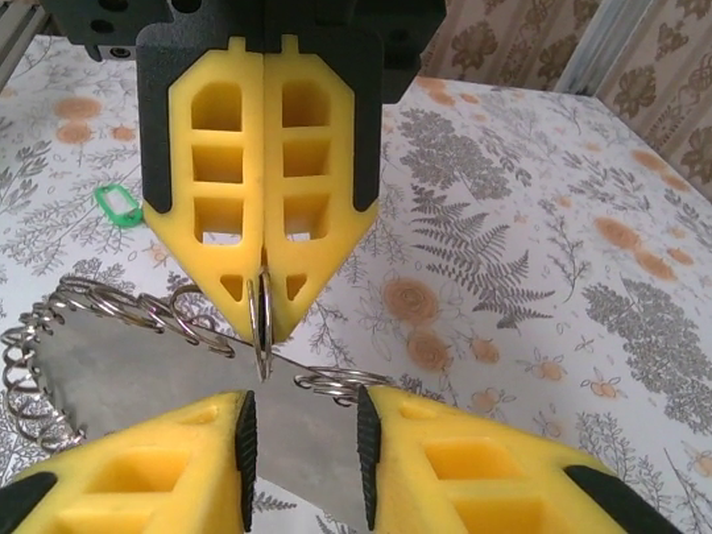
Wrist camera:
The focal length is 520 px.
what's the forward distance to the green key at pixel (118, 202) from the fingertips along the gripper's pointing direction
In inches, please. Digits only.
10.9
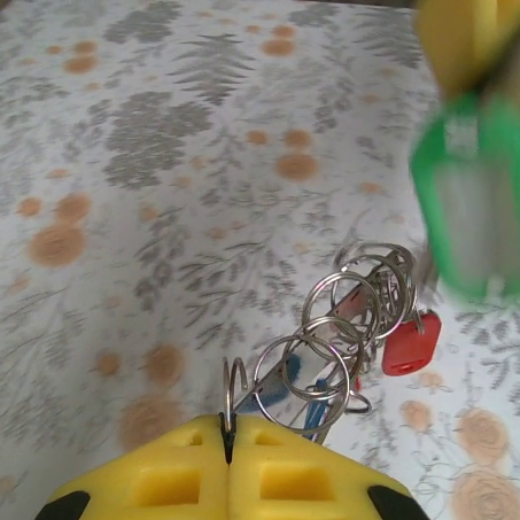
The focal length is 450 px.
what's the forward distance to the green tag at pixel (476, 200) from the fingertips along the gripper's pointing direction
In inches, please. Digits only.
1.0
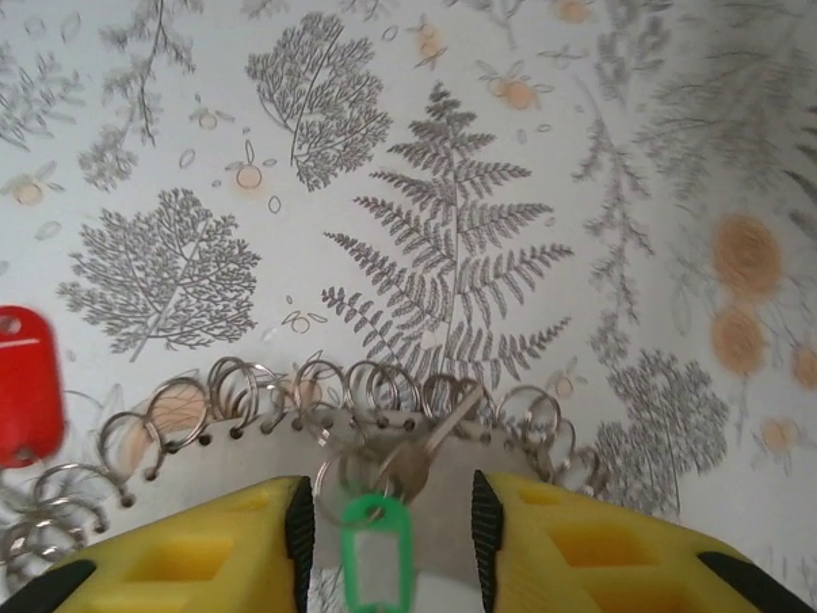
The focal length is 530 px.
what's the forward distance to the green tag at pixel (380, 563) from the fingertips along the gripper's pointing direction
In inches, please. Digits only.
2.0
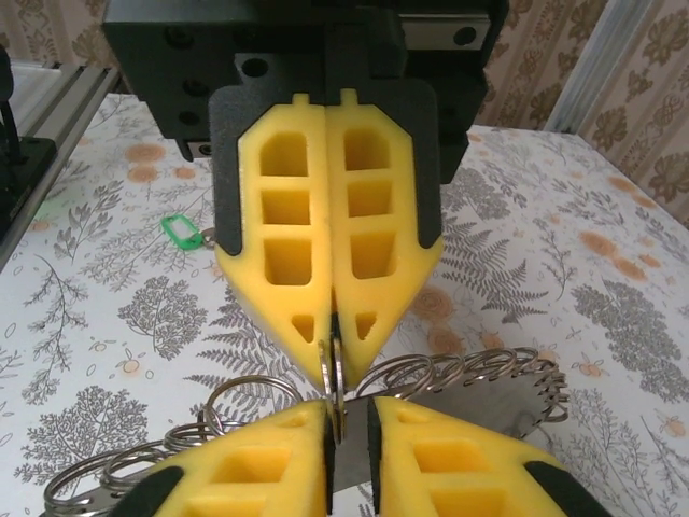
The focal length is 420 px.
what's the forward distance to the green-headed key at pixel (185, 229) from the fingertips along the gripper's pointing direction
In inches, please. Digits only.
10.7
